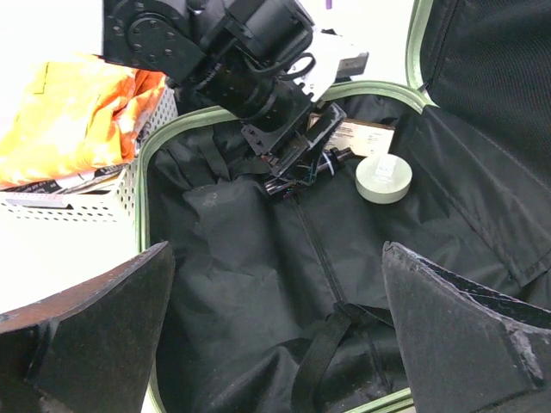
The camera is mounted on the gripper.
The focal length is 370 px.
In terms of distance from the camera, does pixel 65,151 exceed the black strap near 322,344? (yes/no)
Yes.
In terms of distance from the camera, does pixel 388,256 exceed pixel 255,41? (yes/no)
No.
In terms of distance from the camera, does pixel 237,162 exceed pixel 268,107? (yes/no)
Yes.
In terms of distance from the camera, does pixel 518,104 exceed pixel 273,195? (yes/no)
No.
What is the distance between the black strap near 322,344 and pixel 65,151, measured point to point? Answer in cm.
36.5 centimetres.
